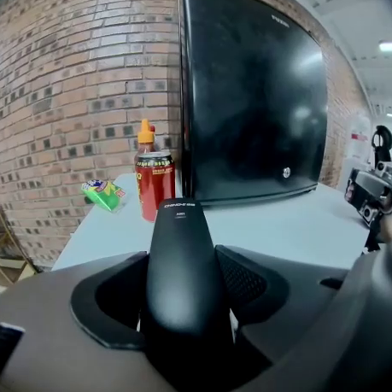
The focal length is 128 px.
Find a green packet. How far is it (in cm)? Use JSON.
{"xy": [103, 193], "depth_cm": 25.7}
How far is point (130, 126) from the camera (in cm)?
49.5
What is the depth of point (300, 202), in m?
0.266
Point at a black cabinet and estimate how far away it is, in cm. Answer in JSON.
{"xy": [257, 99], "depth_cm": 17.6}
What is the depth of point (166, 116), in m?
0.511
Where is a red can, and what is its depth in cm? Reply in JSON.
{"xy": [156, 185], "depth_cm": 19.9}
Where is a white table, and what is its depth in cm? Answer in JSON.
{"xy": [290, 227], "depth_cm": 18.8}
